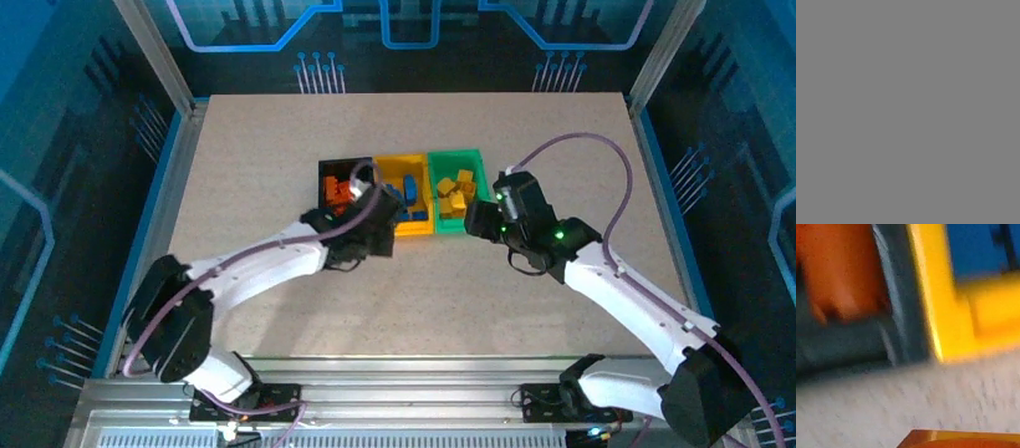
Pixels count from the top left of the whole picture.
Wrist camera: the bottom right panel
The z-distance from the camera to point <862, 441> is 7.7 inches.
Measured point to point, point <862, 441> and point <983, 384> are 2.3 inches apart.
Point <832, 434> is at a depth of 7.7 inches.
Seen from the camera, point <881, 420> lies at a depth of 7.7 inches.
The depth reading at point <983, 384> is 7.7 inches.
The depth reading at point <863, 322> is 6.1 inches.
